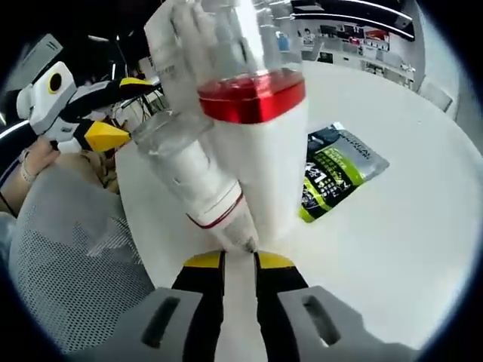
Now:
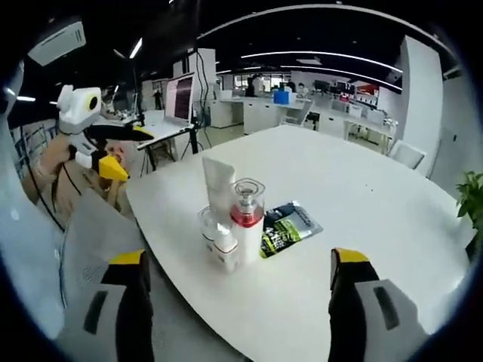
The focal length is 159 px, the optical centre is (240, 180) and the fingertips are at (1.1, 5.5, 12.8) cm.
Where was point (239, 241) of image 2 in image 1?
[243, 181]
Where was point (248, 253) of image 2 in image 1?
[276, 205]
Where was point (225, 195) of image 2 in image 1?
[189, 72]
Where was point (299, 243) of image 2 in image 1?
[361, 189]
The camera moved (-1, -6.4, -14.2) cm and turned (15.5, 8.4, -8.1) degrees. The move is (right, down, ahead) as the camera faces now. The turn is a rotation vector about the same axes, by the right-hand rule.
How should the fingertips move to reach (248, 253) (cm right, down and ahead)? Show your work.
In image 1: (276, 205)
Lens distortion: too large to triangulate
Depth by eye ≈ 22.7 cm
Right of the camera ≈ 1.3 cm
Down from the camera ≈ 11.2 cm
Offset = (right, down, depth) - fingertips = (1.3, 11.2, 22.7) - (1.1, 5.5, 12.8) = (0.2, 5.7, 9.9) cm
Is that point where the fingertips would close? no
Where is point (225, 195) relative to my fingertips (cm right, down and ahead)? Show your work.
In image 1: (189, 72)
Lens distortion: too large to triangulate
Depth by eye ≈ 21.1 cm
Right of the camera = (x - centre x) × depth / focal length = (225 - 240) × 21.1 / 159 = -2.0 cm
Down from the camera = (y - centre y) × depth / focal length = (195 - 180) × 21.1 / 159 = 2.0 cm
Offset = (right, down, depth) - fingertips = (-2.0, 2.0, 21.1) - (1.1, 5.5, 12.8) = (-3.1, -3.5, 8.3) cm
Is that point where the fingertips would close? no
